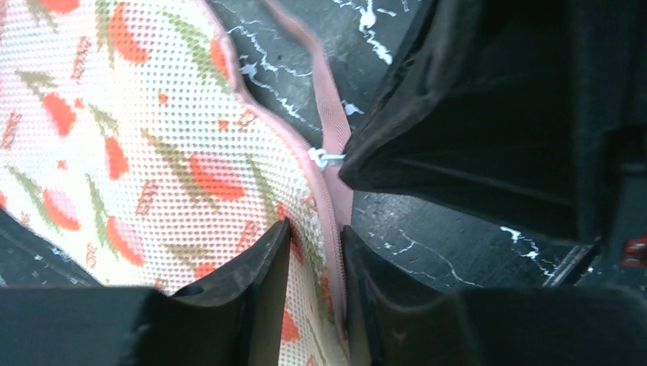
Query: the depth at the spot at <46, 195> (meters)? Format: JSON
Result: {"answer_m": 0.182}
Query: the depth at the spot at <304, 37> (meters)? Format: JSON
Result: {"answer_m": 0.205}
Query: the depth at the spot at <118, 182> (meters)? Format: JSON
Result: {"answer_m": 0.164}
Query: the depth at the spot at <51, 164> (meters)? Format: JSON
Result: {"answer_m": 0.177}
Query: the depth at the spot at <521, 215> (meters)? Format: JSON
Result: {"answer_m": 0.092}
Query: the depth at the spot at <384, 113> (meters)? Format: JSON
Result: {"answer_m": 0.088}
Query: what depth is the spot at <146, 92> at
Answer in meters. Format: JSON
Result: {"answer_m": 0.149}
